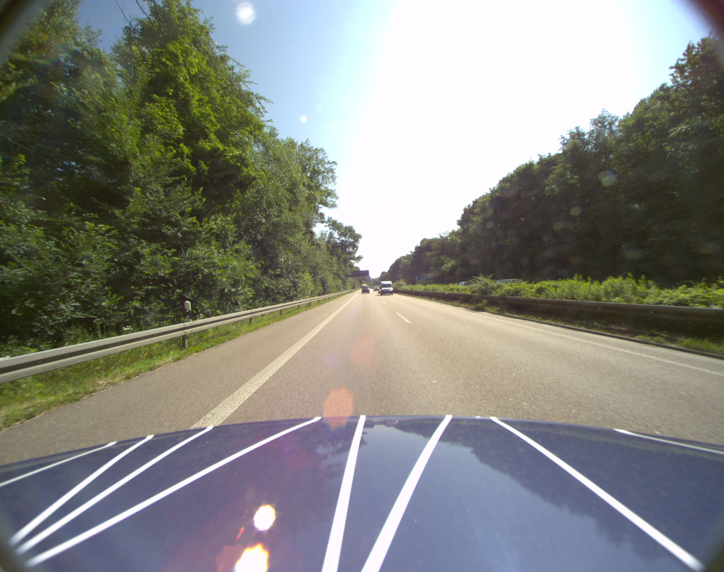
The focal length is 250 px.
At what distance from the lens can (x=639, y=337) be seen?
20.8ft

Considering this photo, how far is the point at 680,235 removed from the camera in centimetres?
2028

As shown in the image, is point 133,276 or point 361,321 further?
point 361,321

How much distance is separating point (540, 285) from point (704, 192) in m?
18.1

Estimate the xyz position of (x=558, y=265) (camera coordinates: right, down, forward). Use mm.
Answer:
(25221, -3050, 32839)

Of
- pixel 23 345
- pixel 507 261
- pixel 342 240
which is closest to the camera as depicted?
pixel 23 345

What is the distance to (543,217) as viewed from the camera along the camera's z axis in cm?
3755

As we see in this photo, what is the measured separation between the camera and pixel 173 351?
6730 mm

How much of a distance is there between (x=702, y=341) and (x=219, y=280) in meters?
13.3

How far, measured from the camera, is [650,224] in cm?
2208

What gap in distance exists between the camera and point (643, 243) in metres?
21.5

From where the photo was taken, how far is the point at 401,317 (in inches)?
519

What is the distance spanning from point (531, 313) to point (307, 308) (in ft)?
48.6

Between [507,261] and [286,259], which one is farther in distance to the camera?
[507,261]

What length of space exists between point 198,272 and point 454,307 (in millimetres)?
14692

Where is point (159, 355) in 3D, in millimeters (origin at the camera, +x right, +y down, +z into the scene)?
(-5194, 1713, 6484)

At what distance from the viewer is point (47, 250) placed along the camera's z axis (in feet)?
16.8

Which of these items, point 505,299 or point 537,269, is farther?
point 537,269

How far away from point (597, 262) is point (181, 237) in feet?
115

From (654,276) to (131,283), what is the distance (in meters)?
33.7

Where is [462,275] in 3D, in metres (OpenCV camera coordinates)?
(23.71, -3.26, 60.53)

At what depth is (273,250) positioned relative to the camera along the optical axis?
1714 centimetres

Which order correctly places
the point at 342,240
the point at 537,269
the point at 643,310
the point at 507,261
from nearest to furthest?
the point at 643,310, the point at 537,269, the point at 507,261, the point at 342,240
